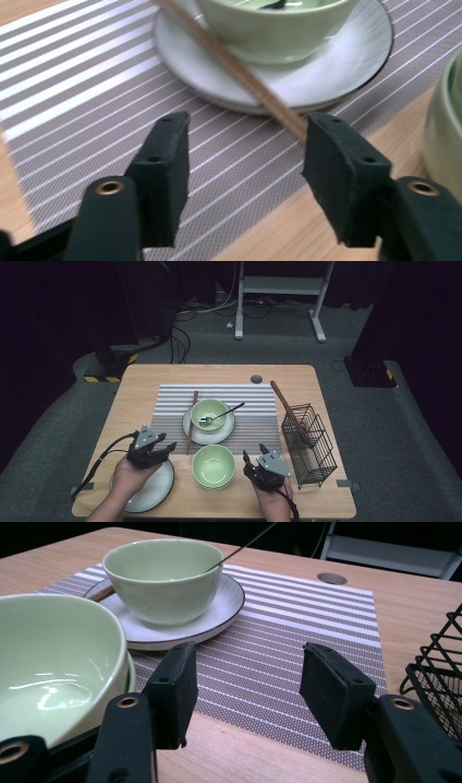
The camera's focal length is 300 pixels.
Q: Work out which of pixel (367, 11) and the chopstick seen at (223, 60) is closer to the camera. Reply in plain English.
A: Comparing how far pixel (367, 11) and the chopstick seen at (223, 60) are from the camera, the nearer is the chopstick seen at (223, 60).
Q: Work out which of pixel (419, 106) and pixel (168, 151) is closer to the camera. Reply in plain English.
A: Comparing how far pixel (419, 106) and pixel (168, 151) are from the camera, the nearer is pixel (168, 151).
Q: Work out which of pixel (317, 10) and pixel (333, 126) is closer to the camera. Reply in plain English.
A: Comparing how far pixel (317, 10) and pixel (333, 126) are from the camera, the nearer is pixel (333, 126).
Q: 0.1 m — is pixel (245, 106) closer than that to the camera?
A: no
